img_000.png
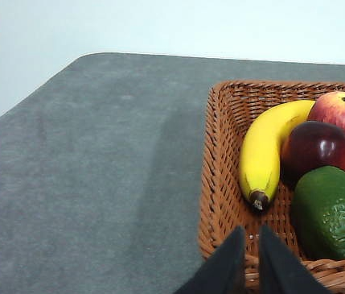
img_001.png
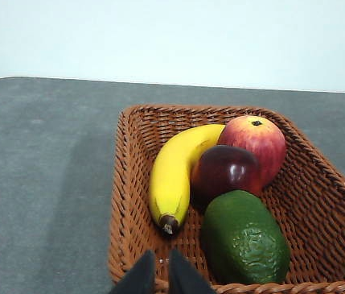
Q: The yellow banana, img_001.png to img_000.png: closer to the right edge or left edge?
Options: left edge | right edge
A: right edge
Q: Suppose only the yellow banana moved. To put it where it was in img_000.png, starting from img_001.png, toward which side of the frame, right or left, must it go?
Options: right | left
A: right
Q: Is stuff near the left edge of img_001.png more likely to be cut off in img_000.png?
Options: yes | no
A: no
